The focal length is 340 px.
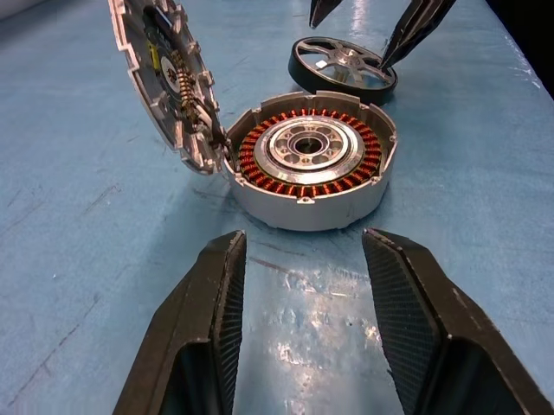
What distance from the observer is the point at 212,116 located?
0.175 m

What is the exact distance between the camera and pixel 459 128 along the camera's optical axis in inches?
8.90

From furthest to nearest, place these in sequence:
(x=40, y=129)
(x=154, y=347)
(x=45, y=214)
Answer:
(x=40, y=129) > (x=45, y=214) > (x=154, y=347)

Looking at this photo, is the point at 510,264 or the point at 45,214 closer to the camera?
the point at 510,264

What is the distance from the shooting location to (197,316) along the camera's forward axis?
0.221 feet

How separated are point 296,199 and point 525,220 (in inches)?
4.64

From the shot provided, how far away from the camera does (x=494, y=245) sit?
0.528 feet

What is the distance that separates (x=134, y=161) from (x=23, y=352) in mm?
132

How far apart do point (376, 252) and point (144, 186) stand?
164mm

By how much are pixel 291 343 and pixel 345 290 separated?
0.111 ft

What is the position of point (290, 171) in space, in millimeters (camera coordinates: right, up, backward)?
(6, 20, -171)

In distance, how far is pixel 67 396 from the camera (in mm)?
133

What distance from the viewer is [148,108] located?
0.362ft

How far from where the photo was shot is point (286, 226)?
0.168 metres

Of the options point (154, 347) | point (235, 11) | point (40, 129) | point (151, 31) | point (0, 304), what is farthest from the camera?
point (235, 11)

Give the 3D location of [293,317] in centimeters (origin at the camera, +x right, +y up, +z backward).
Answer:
(0.7, -4.5, -14.5)

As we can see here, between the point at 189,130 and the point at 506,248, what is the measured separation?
6.12 inches

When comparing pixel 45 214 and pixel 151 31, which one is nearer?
pixel 151 31

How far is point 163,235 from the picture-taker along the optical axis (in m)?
0.187

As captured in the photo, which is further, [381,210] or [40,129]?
[40,129]

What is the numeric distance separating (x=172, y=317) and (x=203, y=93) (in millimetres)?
138

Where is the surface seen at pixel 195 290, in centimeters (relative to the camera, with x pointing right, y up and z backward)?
(-1.8, -1.7, -7.4)

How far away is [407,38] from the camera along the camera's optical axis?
212 millimetres
